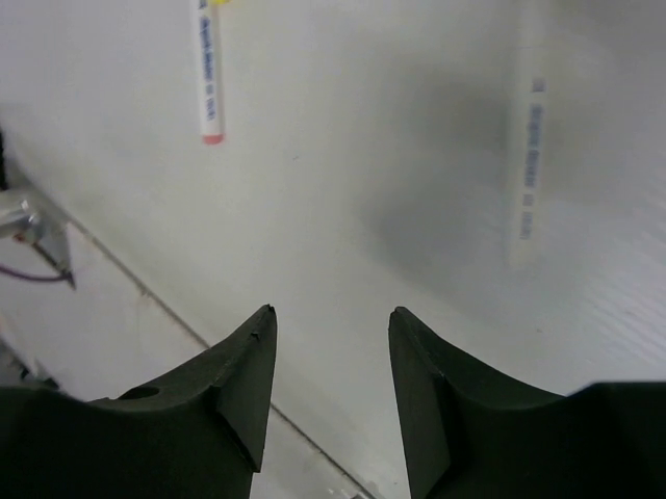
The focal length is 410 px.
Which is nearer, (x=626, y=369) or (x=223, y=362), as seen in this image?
(x=223, y=362)

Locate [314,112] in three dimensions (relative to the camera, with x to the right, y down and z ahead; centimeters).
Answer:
(-1.4, -7.6, 21.8)

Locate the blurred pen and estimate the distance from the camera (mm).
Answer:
(528,156), 169 mm

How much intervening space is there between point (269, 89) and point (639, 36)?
0.169 m

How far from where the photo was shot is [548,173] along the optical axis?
0.168 metres

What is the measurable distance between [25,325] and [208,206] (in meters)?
0.689

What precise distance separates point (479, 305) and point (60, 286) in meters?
0.565

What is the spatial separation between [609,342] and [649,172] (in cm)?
7.8

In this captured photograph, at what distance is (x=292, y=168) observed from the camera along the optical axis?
24.2 centimetres

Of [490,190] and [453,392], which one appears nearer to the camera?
[453,392]

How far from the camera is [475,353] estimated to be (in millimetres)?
227

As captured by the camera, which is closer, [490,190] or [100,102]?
[490,190]

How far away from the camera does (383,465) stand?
0.319 meters

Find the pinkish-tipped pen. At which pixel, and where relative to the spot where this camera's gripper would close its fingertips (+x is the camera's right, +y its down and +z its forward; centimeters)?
(208, 73), offset (-7.7, -13.2, 9.8)

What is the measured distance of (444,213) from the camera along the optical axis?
0.201 metres

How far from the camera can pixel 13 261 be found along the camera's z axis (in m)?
0.619

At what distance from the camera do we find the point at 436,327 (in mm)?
233

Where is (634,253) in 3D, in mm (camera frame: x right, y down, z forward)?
(118, -1, 163)

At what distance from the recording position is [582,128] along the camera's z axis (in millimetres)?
155
